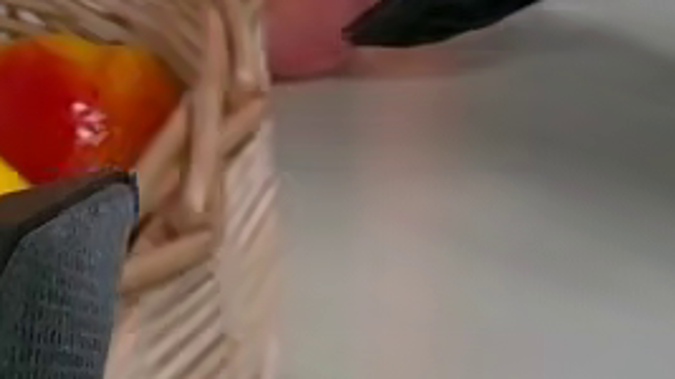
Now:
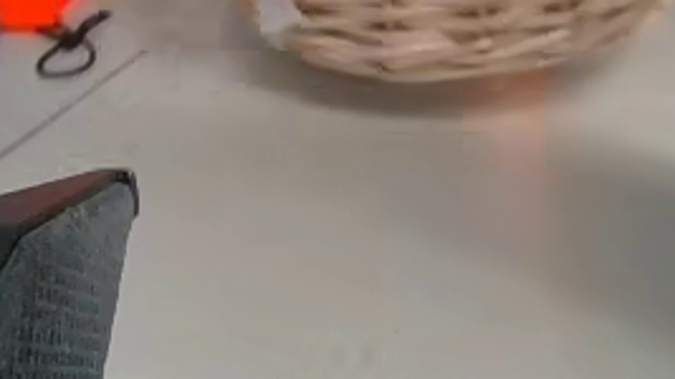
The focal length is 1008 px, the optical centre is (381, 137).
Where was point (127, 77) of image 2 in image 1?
out of view
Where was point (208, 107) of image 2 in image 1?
out of view
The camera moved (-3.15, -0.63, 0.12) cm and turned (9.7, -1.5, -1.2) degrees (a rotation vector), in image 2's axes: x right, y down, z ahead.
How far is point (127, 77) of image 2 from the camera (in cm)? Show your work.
In image 1: out of view, so can't triangulate
Depth ≈ 41.9 cm
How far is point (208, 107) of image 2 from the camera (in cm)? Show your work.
In image 1: out of view, so can't triangulate
Depth ≈ 40.1 cm
